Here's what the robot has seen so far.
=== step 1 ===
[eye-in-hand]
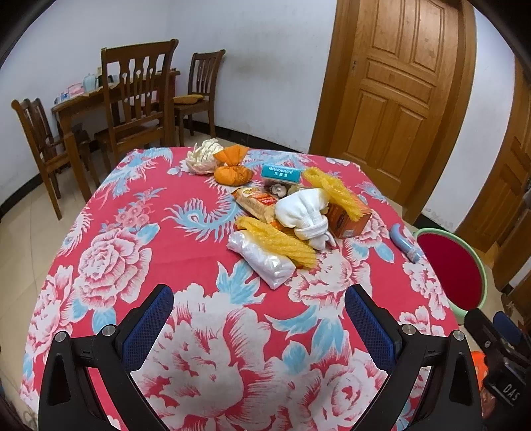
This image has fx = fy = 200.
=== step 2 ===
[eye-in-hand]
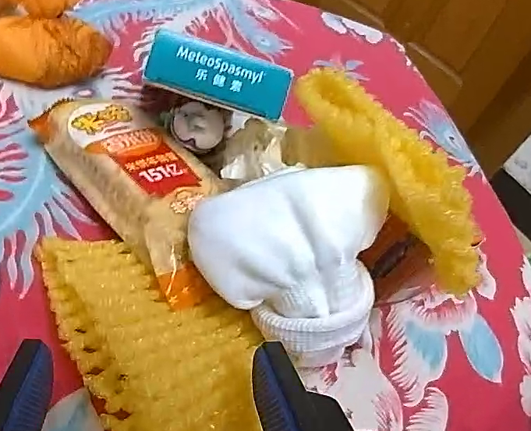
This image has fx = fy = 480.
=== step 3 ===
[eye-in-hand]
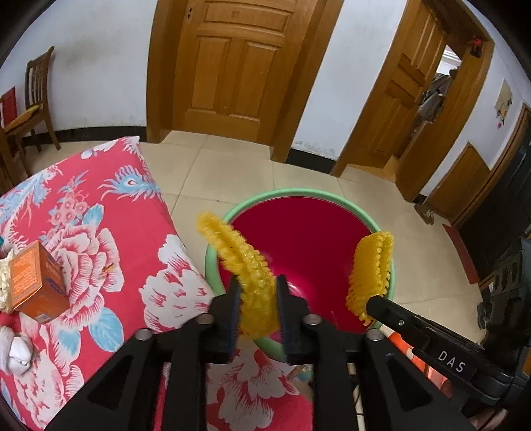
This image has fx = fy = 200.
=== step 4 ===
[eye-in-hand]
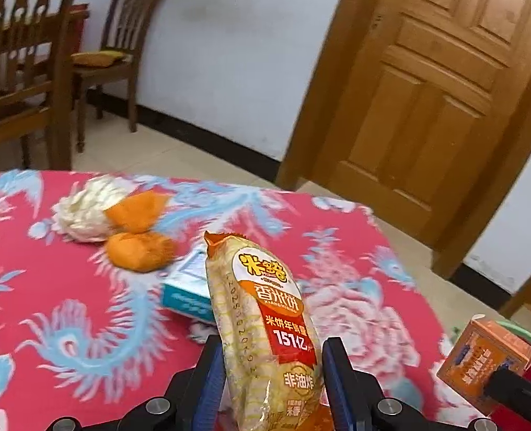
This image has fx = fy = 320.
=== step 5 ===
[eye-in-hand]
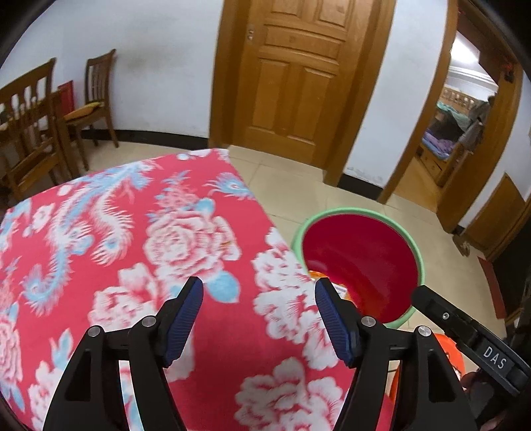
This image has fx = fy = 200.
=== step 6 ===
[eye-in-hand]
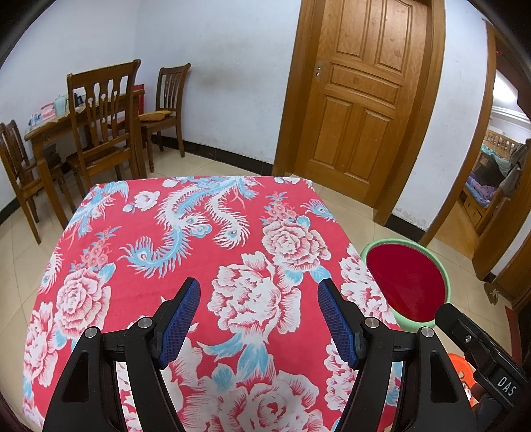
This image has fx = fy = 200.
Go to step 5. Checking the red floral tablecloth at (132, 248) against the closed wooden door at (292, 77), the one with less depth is the red floral tablecloth.
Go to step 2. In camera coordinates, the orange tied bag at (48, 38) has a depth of 19.4 centimeters.
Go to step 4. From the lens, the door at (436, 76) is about 124.8 centimeters away.
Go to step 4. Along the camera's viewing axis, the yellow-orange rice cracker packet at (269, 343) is 10.7 centimeters out.
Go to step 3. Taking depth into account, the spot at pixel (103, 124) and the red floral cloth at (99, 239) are 153.3 centimeters apart.
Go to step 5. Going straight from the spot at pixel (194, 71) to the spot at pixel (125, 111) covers 75.8 centimeters.
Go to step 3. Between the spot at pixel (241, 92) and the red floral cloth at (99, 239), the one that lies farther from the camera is the spot at pixel (241, 92).
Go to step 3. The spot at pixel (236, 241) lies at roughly 11.7 centimeters from the camera.
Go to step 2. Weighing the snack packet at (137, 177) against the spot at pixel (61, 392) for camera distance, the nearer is the spot at pixel (61, 392).
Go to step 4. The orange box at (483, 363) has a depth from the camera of 14.3 centimeters.
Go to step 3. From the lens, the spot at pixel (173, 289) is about 15.3 centimeters away.
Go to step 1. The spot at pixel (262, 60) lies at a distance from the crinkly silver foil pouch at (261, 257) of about 169.8 centimeters.
